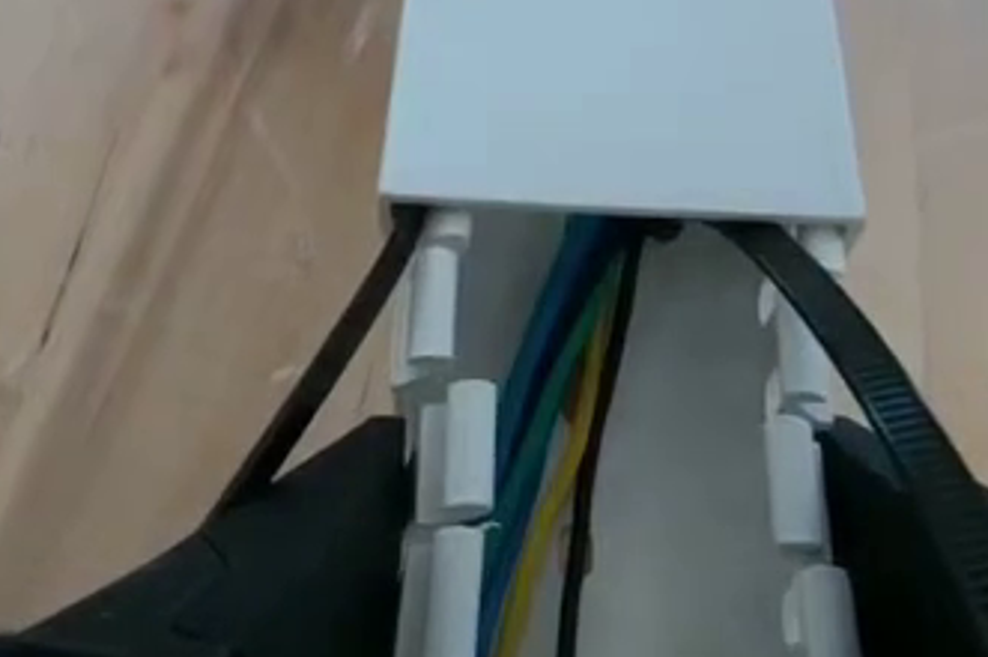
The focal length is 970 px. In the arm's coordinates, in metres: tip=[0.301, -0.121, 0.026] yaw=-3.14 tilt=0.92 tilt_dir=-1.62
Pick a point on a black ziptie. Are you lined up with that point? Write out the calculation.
Black ziptie: at (890, 416)
Going straight down, the gripper lands at: (548, 570)
Error right in the image ≈ 0.022 m
Error up in the image ≈ -0.007 m (measured in the arm's xy plane; from this camera angle, the point appears above the landing spot)
Image right, in the arm's axes = (cos(yaw), sin(yaw)) = (cos(-3.14), sin(-3.14)) = (-1.000, -0.002)
Image up, in the arm's axes = (-sin(yaw), cos(yaw)) = (0.002, -1.000)
Move = error right × image right + error up × image up = 0.022 × (-1.000, -0.002) + (-0.007) × (0.002, -1.000) = (-0.022, 0.007) m
New position = tip + move = (0.301, -0.121) + (-0.022, 0.007) = (0.279, -0.114) m
Distance to move = √((-0.022)² + 0.007²) = 0.023 m
Lined up (within 0.02 m)? 0.023 ≥ 0.02, so no
